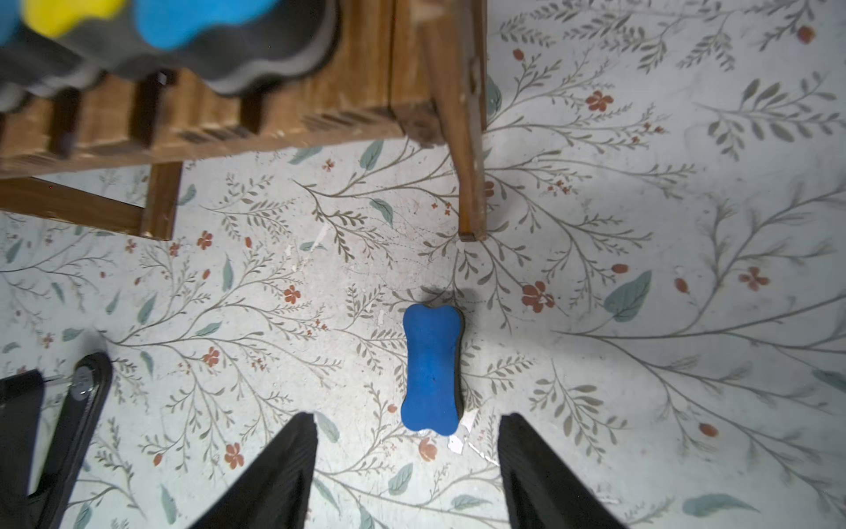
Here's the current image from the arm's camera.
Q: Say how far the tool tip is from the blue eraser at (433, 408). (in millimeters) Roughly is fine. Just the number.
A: 88
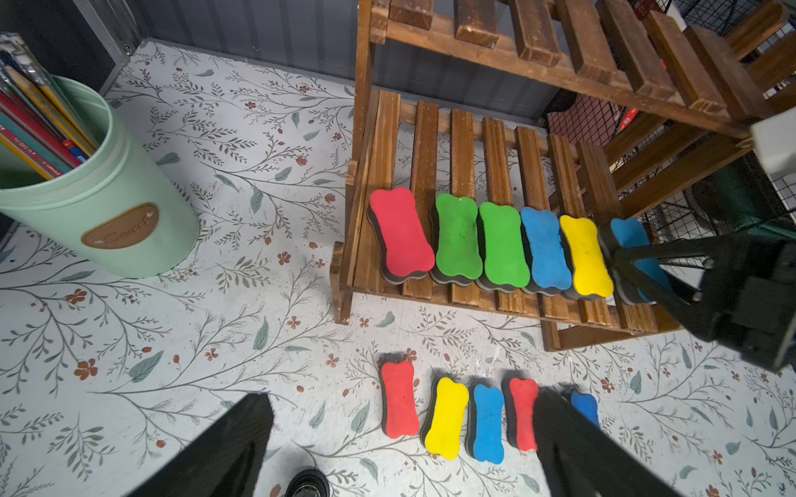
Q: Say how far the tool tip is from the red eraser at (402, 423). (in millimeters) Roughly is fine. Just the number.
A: 235
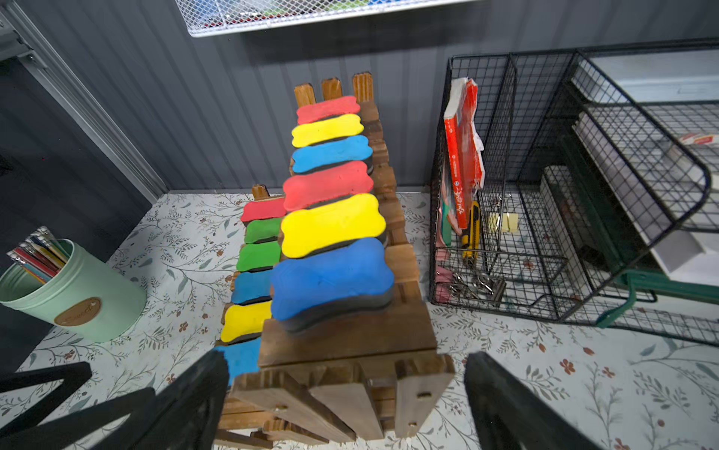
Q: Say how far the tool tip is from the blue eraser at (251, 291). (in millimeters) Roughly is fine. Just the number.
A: 232
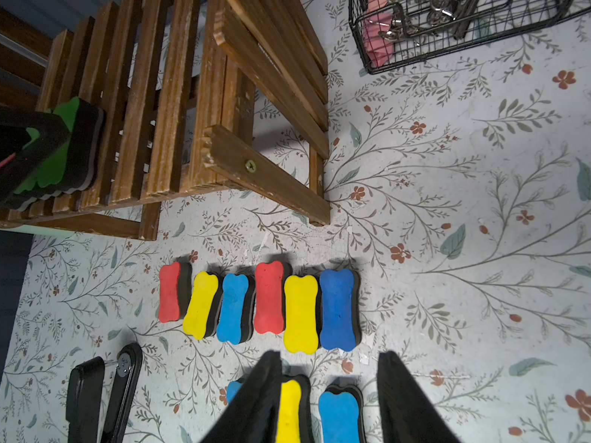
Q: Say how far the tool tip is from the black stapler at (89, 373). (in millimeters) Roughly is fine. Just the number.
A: 377
